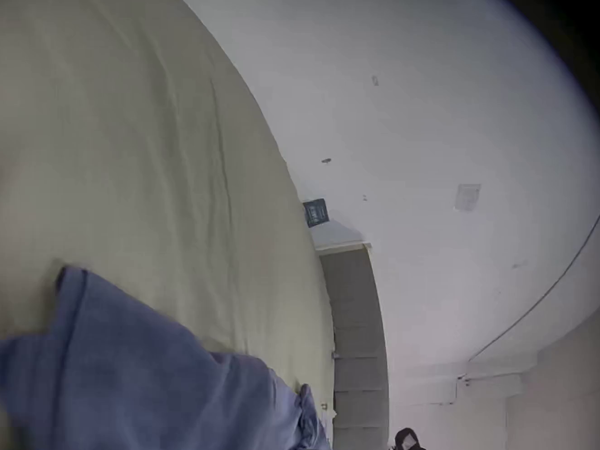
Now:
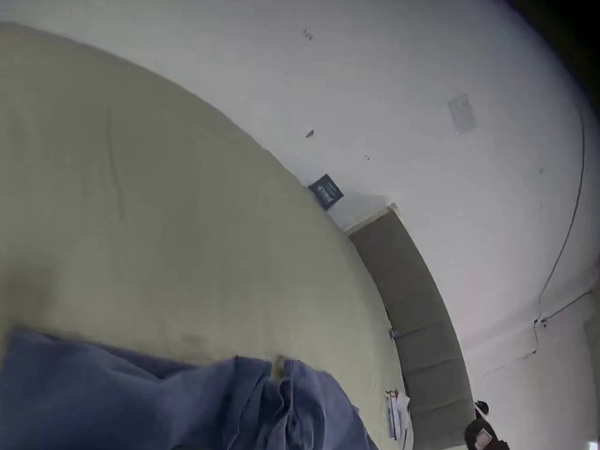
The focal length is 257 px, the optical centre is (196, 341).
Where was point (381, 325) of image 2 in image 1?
[328, 345]
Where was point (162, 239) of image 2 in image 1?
[236, 253]
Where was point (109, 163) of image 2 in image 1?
[209, 162]
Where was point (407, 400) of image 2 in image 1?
[333, 414]
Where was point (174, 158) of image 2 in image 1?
[241, 167]
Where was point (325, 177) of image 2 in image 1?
[321, 200]
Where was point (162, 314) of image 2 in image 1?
[233, 321]
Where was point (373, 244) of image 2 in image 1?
[335, 270]
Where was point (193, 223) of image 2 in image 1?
[249, 240]
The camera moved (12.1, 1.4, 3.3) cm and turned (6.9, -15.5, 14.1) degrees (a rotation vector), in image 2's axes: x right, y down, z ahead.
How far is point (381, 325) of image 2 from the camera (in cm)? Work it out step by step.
In image 1: (328, 345)
Lens distortion: too large to triangulate
Depth by eye ≈ 77.1 cm
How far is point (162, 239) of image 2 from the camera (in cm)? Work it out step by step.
In image 1: (236, 253)
Lens distortion: small
With the camera's turn undone = (236, 253) rotated by (-6.9, 15.5, -14.1) degrees = (288, 265)
Parallax in x = 288 - 162 = 126 px
Pixels from centre = 288 - 196 = 92 px
Depth = (focal length × move right - pixels from centre × move ahead) / parallax = (257 × 12.1 - 92 × 3.3) / 126 = (3109.7 - 303.6) / 126 = 2806.1 / 126 = 22.3 cm
